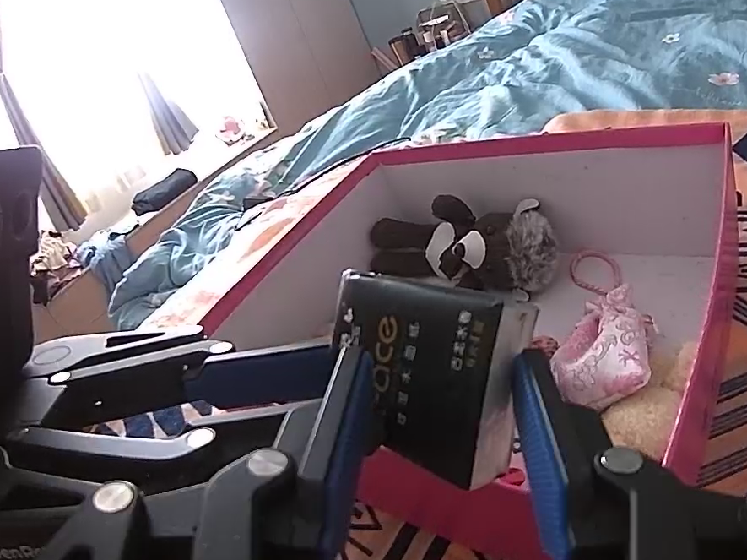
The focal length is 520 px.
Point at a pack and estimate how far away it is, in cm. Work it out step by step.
Location: (439, 372)
Edge pixels: (409, 460), (442, 281)
Apparent span = √((442 - 409)² + (460 - 281)²) = 182 px
Physical span ≈ 4.6 cm
Depth = focal length · physical span / apparent span = 520 · 4.6 / 182 = 13.1 cm
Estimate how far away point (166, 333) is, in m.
0.177
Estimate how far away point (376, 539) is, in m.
0.254
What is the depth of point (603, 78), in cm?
95.3
